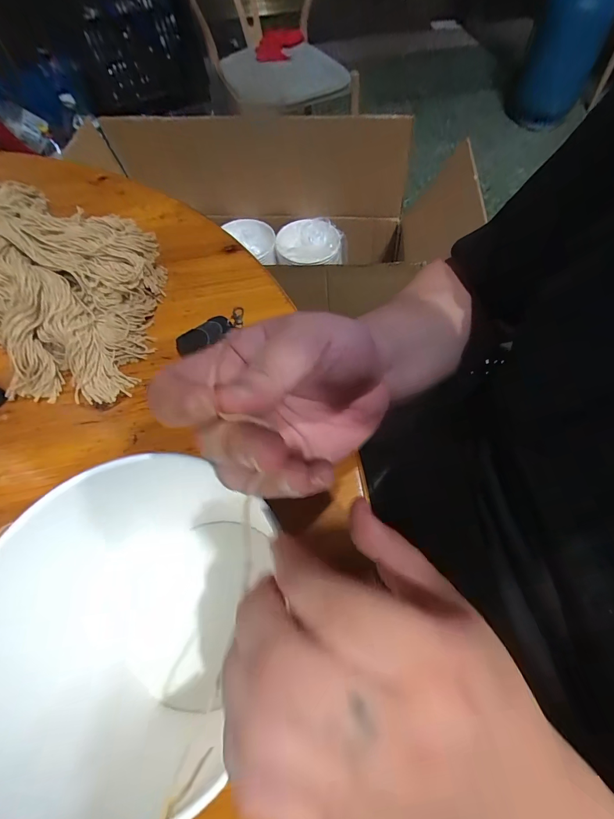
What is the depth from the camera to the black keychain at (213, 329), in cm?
41.0
